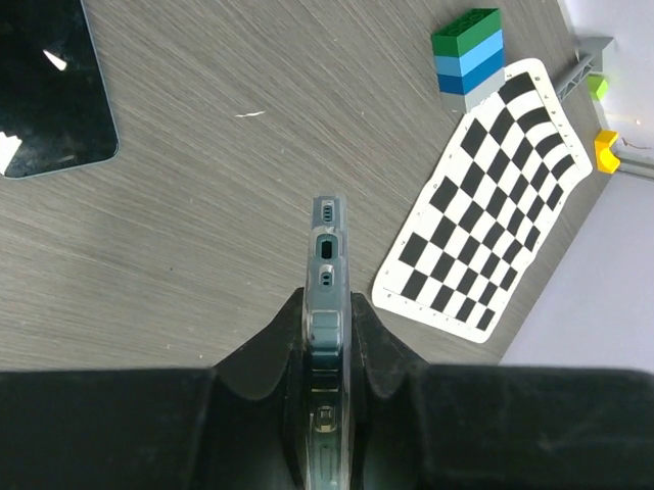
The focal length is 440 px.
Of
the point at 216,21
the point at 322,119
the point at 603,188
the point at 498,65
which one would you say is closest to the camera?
the point at 216,21

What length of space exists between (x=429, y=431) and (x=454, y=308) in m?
0.624

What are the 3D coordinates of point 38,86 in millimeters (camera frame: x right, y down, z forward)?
(-163, -90, 250)

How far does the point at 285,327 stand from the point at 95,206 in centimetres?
24.4

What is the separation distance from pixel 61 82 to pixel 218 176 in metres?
0.119

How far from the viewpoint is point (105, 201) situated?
30.1 cm

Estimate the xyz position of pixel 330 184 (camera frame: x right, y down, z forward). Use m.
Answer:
(0.004, -0.057, 0.412)

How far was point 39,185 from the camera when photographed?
0.901 ft

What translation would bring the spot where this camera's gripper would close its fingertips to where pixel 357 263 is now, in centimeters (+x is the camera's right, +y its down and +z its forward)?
(3.3, 0.2, 32.5)

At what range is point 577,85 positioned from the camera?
0.568m

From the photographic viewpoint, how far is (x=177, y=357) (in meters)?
0.382

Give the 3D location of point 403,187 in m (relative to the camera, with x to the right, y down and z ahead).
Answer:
(0.082, -0.062, 0.474)

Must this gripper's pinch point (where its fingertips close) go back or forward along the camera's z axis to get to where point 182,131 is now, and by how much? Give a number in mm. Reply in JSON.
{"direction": "forward", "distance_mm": 165}

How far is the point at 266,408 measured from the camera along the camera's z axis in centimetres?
5.5

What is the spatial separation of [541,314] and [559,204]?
0.221m

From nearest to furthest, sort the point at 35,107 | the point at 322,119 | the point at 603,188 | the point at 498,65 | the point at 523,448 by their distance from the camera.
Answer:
the point at 523,448 < the point at 35,107 < the point at 322,119 < the point at 498,65 < the point at 603,188

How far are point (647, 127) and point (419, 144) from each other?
1.583 ft

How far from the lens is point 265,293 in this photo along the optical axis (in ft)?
1.358

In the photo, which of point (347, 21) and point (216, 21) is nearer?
point (216, 21)

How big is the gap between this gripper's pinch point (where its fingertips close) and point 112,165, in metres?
0.216

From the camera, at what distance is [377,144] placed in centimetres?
42.8

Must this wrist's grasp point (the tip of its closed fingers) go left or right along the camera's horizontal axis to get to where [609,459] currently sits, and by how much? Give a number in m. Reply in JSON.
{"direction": "right", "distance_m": 0.020}

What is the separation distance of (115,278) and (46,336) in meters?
0.060

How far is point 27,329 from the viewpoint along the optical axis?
0.301 metres

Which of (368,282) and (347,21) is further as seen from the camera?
(368,282)

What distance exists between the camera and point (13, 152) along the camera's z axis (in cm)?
25.5
